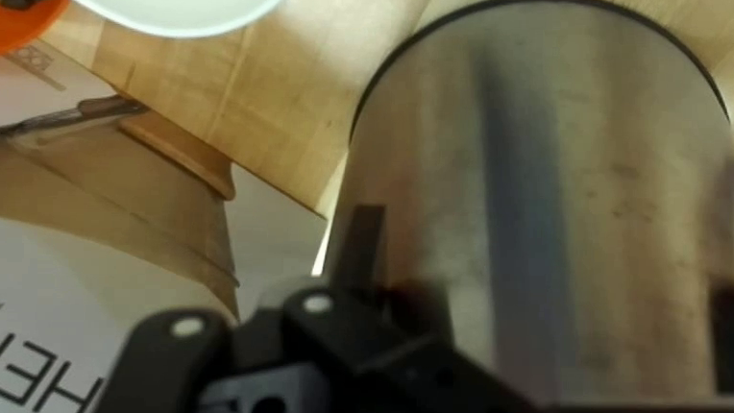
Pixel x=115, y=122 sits 28.3 cm from the camera.
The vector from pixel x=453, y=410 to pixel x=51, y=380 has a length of 15.4 cm.
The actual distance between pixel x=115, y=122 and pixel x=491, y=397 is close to 23.3 cm.
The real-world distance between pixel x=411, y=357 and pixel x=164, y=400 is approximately 3.2 cm.
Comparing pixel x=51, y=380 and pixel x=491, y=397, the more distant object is pixel x=51, y=380.
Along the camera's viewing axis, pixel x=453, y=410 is 8.5 cm out.
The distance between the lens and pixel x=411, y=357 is 9.5 cm.
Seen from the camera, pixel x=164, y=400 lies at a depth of 9.5 cm.
